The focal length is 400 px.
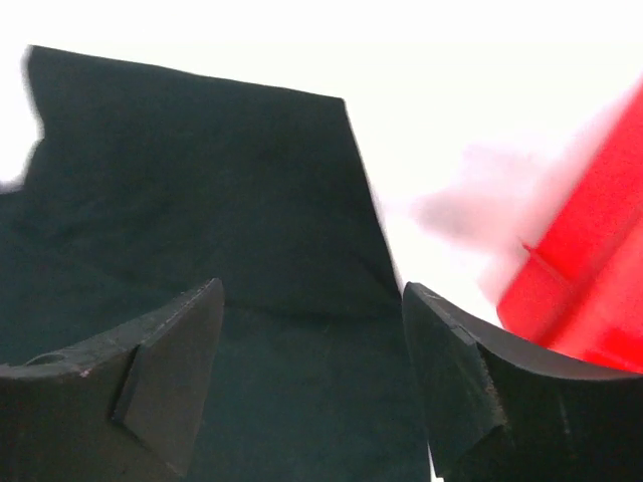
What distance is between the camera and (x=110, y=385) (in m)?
0.069

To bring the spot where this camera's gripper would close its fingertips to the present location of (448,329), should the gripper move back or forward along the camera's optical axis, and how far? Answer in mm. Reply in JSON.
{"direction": "back", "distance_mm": 50}

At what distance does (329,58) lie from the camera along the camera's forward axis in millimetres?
187

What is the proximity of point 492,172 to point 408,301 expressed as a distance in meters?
0.097

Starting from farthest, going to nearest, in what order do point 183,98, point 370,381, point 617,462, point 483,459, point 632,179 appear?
point 370,381
point 183,98
point 632,179
point 483,459
point 617,462

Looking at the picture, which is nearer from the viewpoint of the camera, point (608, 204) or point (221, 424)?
point (608, 204)

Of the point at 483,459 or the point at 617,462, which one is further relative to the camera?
the point at 483,459

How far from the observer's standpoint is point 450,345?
9.8cm

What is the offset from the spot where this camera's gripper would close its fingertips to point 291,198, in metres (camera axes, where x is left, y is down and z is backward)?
(0.012, -0.041, -0.060)

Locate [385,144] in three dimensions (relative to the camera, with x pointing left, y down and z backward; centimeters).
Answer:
(-3.3, -4.8, -19.8)

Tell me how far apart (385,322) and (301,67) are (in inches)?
5.70

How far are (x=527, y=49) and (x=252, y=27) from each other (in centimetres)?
12.8

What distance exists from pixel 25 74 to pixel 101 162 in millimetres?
55

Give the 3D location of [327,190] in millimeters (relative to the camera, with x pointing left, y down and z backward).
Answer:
(-4, -26, -207)

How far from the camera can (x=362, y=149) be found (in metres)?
0.200

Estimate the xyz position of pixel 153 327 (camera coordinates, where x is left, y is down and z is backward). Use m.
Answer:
(0.040, 0.021, -0.094)

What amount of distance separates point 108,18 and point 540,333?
0.838 ft

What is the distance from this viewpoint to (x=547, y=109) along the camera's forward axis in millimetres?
187

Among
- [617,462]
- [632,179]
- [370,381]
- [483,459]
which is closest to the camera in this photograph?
[617,462]

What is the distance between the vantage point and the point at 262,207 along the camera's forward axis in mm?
213

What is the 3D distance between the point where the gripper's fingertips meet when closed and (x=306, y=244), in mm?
70

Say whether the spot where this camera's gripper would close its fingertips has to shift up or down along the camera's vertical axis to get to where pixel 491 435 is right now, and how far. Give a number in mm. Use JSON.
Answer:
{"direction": "down", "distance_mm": 19}

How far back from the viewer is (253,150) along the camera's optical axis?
0.666ft

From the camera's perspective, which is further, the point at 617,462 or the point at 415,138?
the point at 415,138

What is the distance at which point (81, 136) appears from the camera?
0.209m

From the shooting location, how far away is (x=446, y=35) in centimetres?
18.0

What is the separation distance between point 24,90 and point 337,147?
6.52 inches
